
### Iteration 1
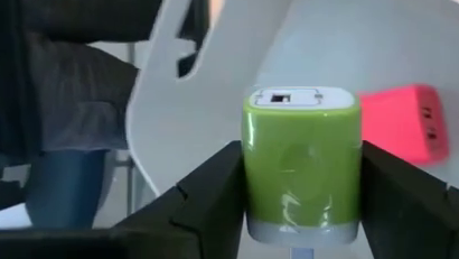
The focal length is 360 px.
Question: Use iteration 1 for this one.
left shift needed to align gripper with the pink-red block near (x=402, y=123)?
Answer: No


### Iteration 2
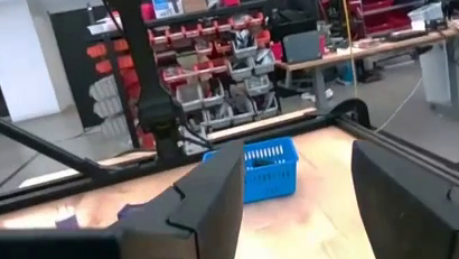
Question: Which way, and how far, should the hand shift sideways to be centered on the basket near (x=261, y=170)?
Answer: 1.2 cm left


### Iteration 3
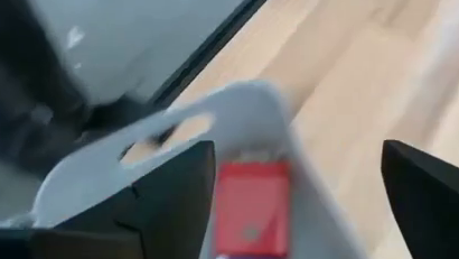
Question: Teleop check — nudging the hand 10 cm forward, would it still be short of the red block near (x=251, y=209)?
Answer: No

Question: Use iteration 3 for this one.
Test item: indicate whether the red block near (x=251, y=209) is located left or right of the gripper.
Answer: Left

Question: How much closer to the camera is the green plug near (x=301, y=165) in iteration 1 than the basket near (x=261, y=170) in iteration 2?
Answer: 44.7 cm

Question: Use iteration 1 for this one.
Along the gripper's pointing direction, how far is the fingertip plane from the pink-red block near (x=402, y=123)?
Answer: 2.8 cm

